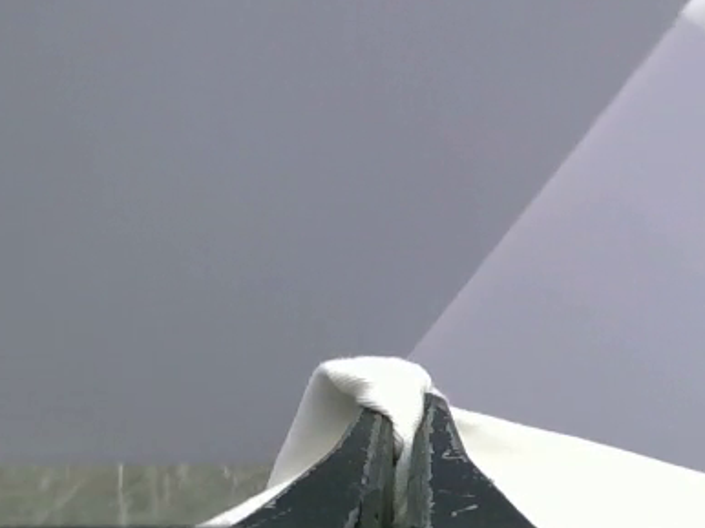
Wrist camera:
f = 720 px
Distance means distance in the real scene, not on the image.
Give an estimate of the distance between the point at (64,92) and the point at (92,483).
49.0 centimeters.

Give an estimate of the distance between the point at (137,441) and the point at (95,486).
7.7 centimeters.

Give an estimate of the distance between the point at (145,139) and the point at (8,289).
19.8 centimeters.

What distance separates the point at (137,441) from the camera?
94.3 centimeters.

